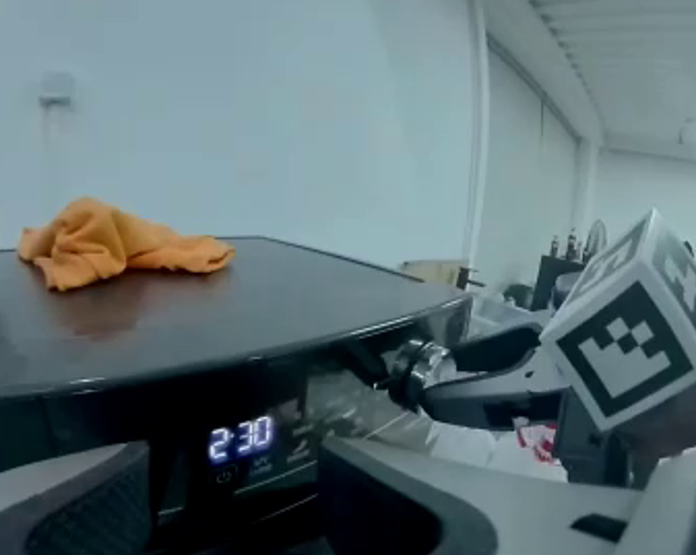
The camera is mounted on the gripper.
Q1. lit display visible?
A1. yep

Q2. I'm trying to figure out if point [201, 104] or point [473, 56] is closer to the camera. Which?
A2. It looks like point [201, 104] is nearer.

